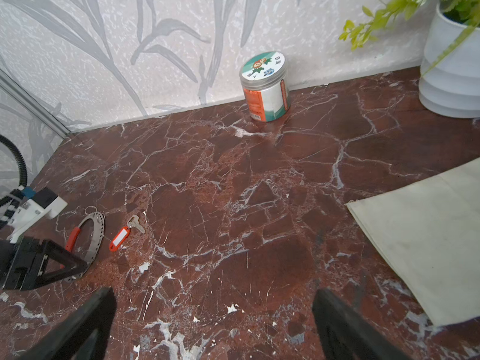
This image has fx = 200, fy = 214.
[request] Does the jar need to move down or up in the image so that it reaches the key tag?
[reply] down
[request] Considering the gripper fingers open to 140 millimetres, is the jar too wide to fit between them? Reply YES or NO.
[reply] NO.
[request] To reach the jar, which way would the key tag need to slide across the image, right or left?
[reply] right
